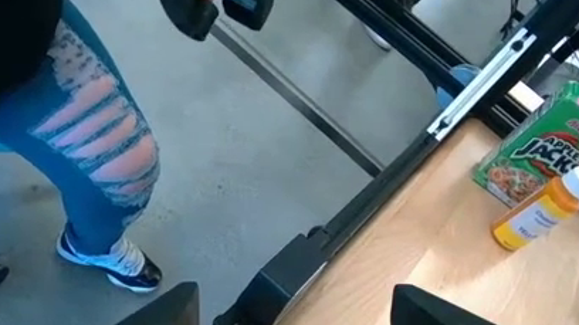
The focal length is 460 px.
### As pictured, are the gripper fingers to the right or the left of the bottle?
Left.

### To reach the bottle, which vertical direction in the picture must the green carton at (x=574, y=134) travel?
Down.

### right or left: gripper position relative to the green carton at (x=574, y=134) in the photo?
Left.

